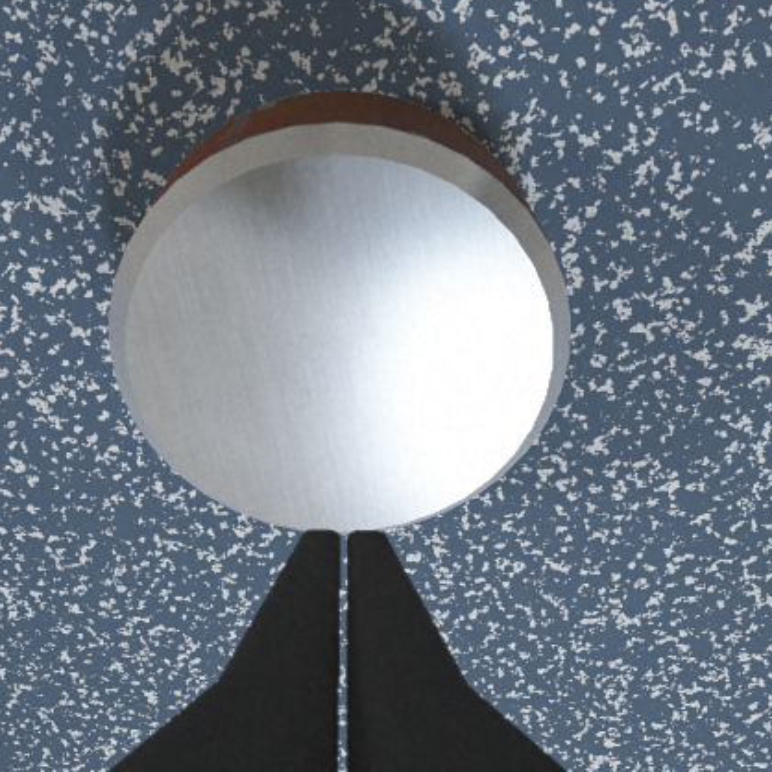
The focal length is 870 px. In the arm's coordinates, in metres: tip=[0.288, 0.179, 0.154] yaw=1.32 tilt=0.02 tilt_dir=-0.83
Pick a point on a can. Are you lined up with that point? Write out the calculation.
Can: pixel (340, 314)
Spot straight below the gripper: (348, 360)
Gap right in the picture ~ -0.001 m
Gap up in the picture ~ 0.009 m
Picture right, in the arm's axes = (cos(yaw), sin(yaw)) = (cos(1.32), sin(1.32)) = (0.248, 0.969)
Picture up, in the arm's axes = (-sin(yaw), cos(yaw)) = (-0.969, 0.248)
Move = gap right * picture right + gap up * picture up = -0.001 * (0.248, 0.969) + 0.009 * (-0.969, 0.248) = (-0.009, 0.001) m
Goal = tip + move = (0.288, 0.179) + (-0.009, 0.001) = (0.279, 0.180) m
Distance to move = sqrt((-0.009)**2 + 0.001**2) = 0.009 m
Lined up (within 0.02 m)? 0.009 < 0.02, so yes
